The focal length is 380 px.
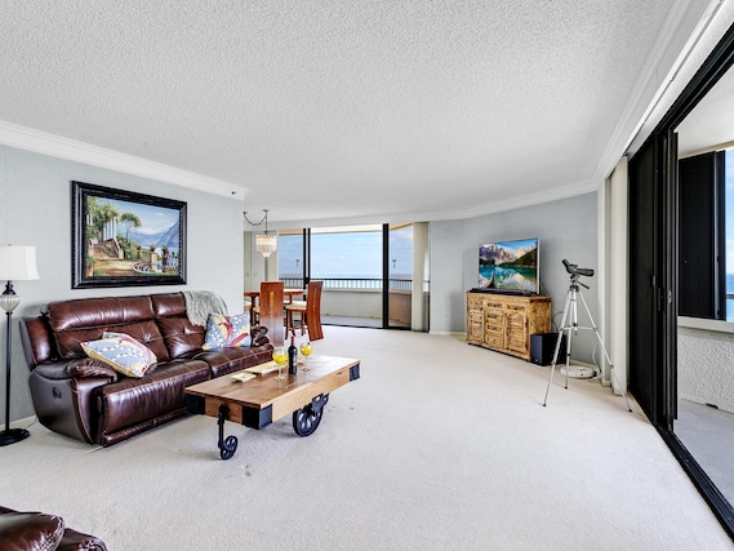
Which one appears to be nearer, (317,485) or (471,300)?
(317,485)

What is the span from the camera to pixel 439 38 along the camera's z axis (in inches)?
73.1

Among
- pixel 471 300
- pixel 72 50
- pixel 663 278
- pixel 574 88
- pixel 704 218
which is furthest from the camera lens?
pixel 471 300

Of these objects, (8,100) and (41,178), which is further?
(41,178)

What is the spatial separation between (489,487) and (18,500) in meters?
2.58

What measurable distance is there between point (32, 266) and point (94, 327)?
667mm

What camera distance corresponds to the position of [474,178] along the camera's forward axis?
469 centimetres

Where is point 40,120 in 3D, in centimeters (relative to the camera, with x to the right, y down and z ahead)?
(-246, -117, 290)

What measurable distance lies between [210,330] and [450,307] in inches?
180

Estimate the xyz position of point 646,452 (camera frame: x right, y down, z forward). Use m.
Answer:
(1.89, 1.19, 2.57)

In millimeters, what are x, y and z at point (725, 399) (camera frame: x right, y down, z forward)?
(3078, 1062, 3262)

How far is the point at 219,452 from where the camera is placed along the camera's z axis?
2.57 meters

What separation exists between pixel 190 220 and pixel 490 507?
13.7 ft

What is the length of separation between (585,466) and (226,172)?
170 inches

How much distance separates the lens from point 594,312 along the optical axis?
4.82m

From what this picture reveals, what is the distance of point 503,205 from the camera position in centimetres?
621

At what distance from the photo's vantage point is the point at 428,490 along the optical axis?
213 centimetres

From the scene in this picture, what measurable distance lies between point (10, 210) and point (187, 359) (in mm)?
1818

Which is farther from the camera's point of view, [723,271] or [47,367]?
[723,271]

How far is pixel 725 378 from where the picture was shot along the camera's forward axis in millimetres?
3254

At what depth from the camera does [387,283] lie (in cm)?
795

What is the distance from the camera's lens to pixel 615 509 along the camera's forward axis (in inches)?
77.5

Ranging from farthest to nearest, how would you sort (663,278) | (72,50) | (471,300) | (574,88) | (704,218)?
(471,300), (704,218), (663,278), (574,88), (72,50)
